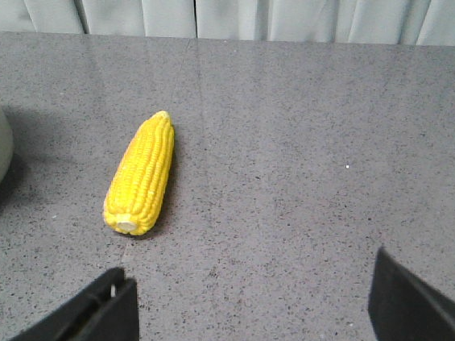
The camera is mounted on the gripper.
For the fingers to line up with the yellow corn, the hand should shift 104mm to the left.
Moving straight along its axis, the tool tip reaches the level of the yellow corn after 228mm.
